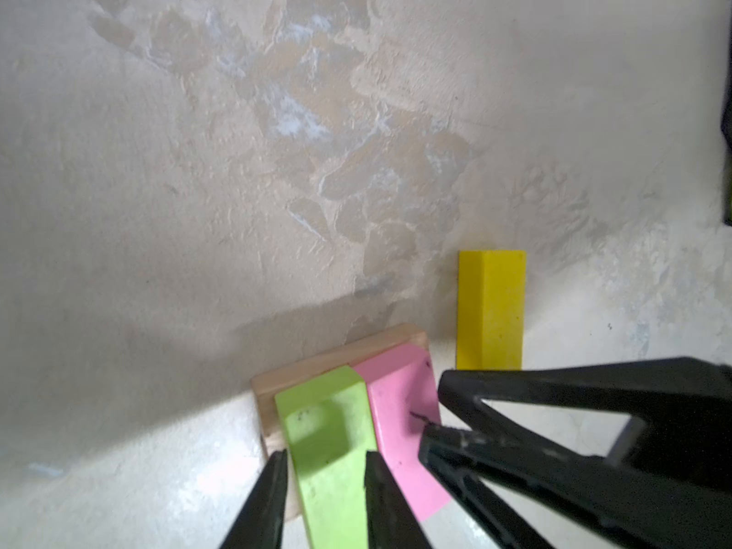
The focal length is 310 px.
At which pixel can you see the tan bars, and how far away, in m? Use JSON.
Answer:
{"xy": [309, 371], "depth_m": 0.116}

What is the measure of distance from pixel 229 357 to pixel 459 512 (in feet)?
0.507

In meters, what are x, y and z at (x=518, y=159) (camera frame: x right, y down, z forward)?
(0.082, -0.060, 0.179)

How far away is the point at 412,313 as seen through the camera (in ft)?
0.501

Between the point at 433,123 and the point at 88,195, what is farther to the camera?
the point at 433,123

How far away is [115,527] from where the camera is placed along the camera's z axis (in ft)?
0.322

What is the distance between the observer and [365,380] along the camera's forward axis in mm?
111

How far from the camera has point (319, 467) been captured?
0.102 m

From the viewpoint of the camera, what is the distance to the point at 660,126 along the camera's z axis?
0.814ft

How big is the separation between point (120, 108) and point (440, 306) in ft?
0.495

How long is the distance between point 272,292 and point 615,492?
0.360 ft

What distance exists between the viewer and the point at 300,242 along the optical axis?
12.2 centimetres

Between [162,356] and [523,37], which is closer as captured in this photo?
[162,356]

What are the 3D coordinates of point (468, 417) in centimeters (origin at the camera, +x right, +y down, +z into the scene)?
(4.0, 5.4, 13.1)

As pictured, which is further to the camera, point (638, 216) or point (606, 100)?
point (638, 216)

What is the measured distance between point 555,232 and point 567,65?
9.1 centimetres

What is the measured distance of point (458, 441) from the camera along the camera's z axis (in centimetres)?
10.2

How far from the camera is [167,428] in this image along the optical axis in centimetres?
10.3
